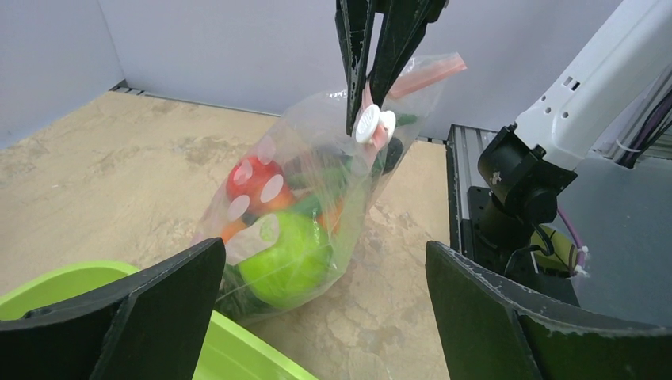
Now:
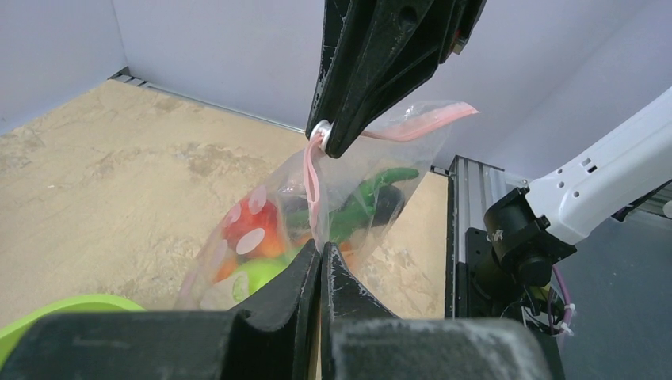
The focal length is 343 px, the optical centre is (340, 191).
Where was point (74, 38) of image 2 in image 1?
[71, 53]
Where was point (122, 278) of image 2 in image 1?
[125, 259]
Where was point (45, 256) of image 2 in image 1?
[51, 246]
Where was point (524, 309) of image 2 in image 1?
[533, 254]
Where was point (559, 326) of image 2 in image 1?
[573, 269]
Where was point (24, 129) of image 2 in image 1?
[29, 140]
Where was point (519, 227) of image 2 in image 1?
[515, 164]
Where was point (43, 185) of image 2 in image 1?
[48, 186]
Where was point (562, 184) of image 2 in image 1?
[549, 110]
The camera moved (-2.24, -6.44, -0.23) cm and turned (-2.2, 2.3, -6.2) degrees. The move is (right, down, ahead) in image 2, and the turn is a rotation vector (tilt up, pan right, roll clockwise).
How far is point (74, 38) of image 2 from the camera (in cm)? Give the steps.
In image 1: (71, 53)
Lens distortion: small
Without the rotation = (71, 53) rotated by (2.2, -2.3, 6.2) degrees = (61, 2)
Disparity in y = 2 − 38 = -36 px
Pixels from centre = 2 − 191 = -189 px
Depth = (focal length × move down − pixels from centre × move ahead) ÷ disparity = (343 × (-6.44) − (-189) × (-0.23)) ÷ (-36) = (-2208.92 − 43.47) ÷ (-36) = -2252.39 ÷ (-36) = 62.6 cm
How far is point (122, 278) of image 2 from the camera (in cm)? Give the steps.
In image 1: (125, 259)
Lens distortion: small
Without the rotation = (125, 259) rotated by (2.2, -2.3, 6.2) degrees = (101, 222)
Disparity in y = 222 − 278 = -56 px
Pixels from centre = 222 − 191 = 31 px
Depth = (focal length × move down − pixels from centre × move ahead) ÷ disparity = (343 × (-6.44) − 31 × (-0.23)) ÷ (-56) = (-2208.92 − (-7.13)) ÷ (-56) = -2201.79 ÷ (-56) = 39.3 cm
